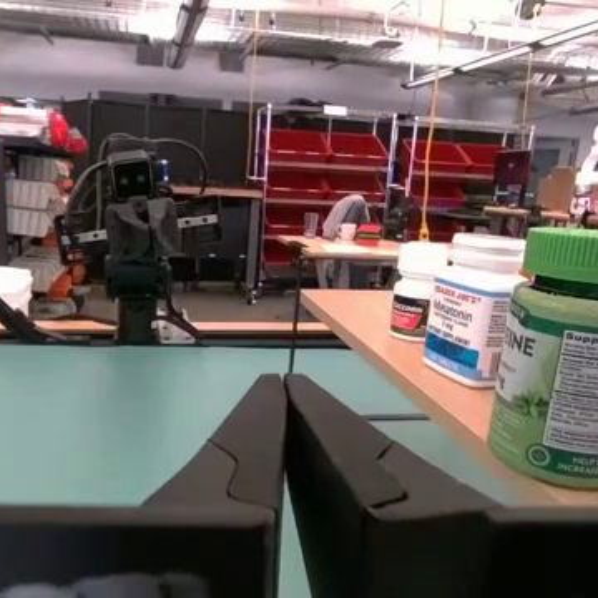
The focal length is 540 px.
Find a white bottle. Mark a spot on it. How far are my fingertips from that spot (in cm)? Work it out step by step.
Where the fingertips would meet: pixel (281, 393), depth: about 10.9 cm
White bottle: pixel (479, 281), depth: about 29.7 cm
Ahead = object depth - fingertip depth = 29.7 - 10.9 = 18.8 cm
Right of the fingertips: about 12.8 cm
Down from the fingertips: about -3.0 cm
Straight-line distance = sqrt(ahead^2 + right^2 + down^2) = sqrt(18.8^2 + 12.8^2 + (-3.0)^2) = 22.9 cm
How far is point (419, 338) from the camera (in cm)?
38.5
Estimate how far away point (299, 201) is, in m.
4.21
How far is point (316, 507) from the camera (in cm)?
7.9
